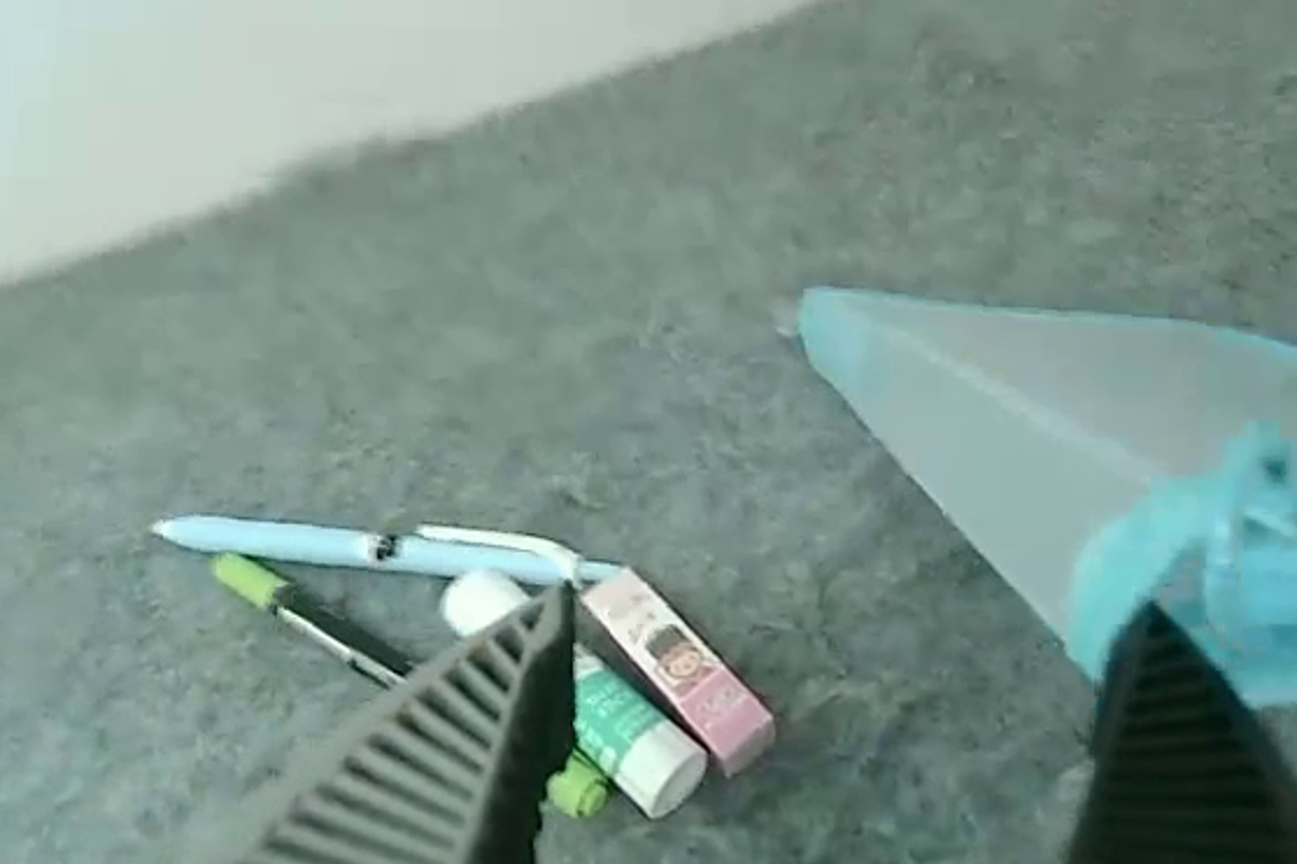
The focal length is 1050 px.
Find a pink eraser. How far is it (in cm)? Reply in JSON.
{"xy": [713, 704], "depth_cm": 24.4}
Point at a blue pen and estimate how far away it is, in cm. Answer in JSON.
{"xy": [308, 543], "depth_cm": 29.4}
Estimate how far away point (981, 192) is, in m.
0.342
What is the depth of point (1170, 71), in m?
0.367
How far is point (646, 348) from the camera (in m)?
0.323
